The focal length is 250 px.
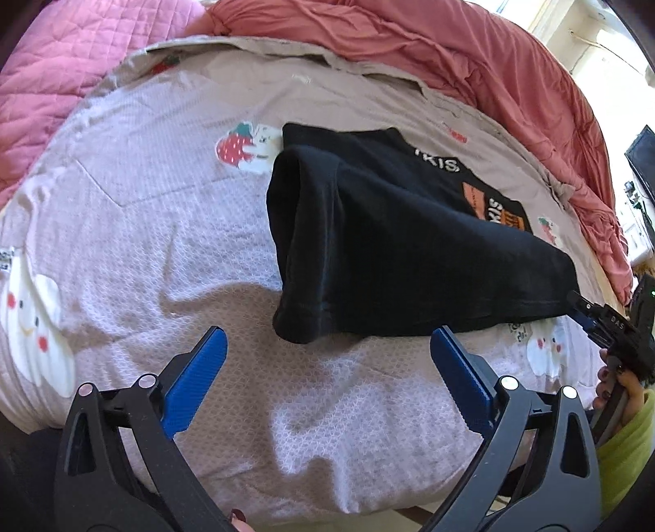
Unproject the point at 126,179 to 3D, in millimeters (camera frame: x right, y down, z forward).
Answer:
(-194, -80, 177)

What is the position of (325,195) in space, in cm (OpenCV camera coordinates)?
(-0.1, -3.4, 13.0)

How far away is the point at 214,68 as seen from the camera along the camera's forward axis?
297 millimetres

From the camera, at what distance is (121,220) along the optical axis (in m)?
0.158

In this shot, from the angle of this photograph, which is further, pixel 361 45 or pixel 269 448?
pixel 361 45

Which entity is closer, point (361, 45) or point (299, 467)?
point (299, 467)

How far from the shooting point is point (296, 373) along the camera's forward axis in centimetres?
14.7

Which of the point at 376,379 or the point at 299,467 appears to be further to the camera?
the point at 376,379

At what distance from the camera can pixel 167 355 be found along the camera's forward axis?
0.417 ft

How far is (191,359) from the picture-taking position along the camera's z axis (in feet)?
0.260

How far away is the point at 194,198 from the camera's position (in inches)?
7.53

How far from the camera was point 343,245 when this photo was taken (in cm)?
15.0

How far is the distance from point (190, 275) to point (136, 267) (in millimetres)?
46

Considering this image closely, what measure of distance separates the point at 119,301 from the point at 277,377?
0.399 ft

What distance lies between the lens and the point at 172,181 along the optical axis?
194 millimetres

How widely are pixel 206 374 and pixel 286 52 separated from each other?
0.532 metres

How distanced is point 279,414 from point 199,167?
22.1 cm

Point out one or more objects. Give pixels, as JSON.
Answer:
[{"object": "pink quilted blanket", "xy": [62, 70]}, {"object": "rumpled dark red blanket", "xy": [471, 53]}]
